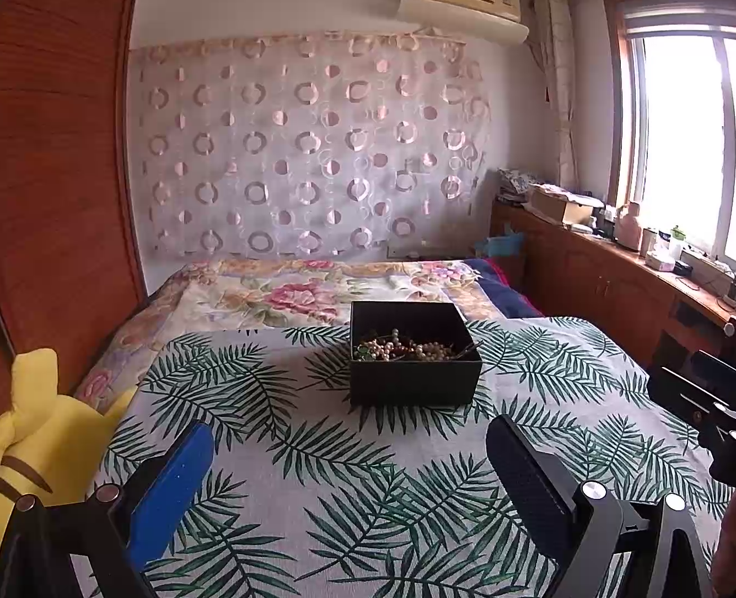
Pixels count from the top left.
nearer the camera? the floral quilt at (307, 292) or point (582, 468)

point (582, 468)

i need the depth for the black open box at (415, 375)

~0.31 m

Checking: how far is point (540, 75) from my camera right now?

~1.90 m

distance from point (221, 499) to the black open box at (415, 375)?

~0.21 m

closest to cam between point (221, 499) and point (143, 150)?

point (221, 499)

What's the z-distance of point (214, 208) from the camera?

~1.98 m

